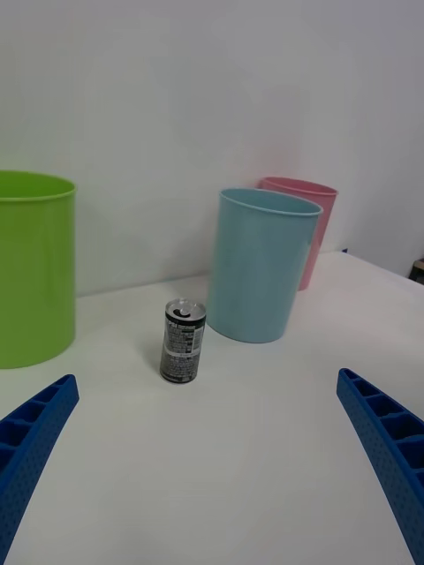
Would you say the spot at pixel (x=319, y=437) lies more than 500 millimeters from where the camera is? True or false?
false
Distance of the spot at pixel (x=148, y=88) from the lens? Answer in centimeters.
55.3 centimeters
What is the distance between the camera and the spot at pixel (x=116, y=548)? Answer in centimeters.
27.2 centimeters
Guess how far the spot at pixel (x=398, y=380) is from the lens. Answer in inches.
20.7 inches
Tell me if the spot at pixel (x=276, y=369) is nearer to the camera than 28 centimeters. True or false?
false
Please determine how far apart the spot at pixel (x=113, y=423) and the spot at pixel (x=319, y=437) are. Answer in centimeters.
23.7 centimeters
